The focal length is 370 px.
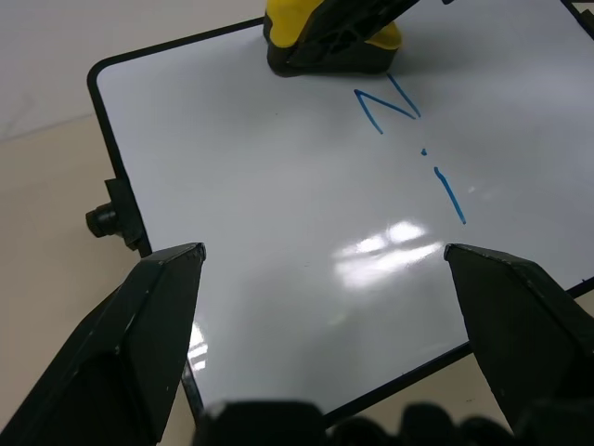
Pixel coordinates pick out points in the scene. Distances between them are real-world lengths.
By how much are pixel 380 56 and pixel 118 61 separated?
5.34 inches

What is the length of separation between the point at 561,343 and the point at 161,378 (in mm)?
74

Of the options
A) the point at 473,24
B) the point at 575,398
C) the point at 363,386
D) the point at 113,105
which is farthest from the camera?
the point at 473,24

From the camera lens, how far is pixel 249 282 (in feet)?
0.526

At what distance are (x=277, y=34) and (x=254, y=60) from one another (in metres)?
0.020

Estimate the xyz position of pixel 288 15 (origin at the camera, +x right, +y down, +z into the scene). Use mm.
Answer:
(-4, -104, 178)

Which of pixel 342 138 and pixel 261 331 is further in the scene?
pixel 342 138

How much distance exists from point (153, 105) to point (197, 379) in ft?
0.428

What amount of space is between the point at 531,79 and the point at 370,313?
163 millimetres

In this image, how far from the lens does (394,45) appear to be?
0.190 m

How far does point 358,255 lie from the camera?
0.167 metres

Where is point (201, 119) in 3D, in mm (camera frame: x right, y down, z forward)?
(-47, -53, 181)

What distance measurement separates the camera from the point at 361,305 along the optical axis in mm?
161

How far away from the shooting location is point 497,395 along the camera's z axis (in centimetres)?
7.9

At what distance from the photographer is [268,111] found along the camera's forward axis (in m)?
0.185

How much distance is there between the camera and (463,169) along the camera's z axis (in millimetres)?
184

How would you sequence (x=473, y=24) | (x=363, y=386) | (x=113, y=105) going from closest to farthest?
(x=363, y=386)
(x=113, y=105)
(x=473, y=24)

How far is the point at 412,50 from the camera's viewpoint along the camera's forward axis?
0.664ft

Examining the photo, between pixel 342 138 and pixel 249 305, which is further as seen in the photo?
pixel 342 138

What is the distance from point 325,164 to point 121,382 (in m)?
0.138

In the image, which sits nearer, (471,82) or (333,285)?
(333,285)

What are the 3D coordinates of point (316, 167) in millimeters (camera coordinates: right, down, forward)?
(10, -28, 178)

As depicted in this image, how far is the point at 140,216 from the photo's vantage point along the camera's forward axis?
0.164 m
